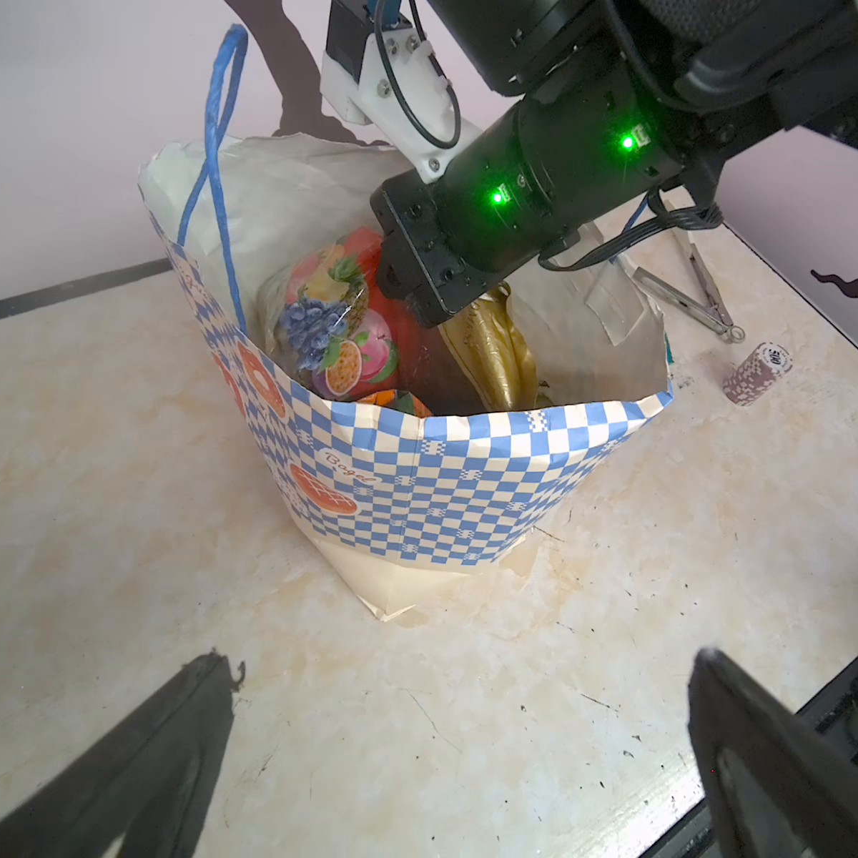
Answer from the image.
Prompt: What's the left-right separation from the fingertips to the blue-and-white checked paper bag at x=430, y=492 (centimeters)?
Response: Left: 1.2 cm.

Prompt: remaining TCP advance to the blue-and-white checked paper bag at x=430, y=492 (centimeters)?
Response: 15.0 cm.

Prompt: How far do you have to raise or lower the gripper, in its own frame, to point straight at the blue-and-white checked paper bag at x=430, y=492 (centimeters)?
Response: Down: 6.6 cm.

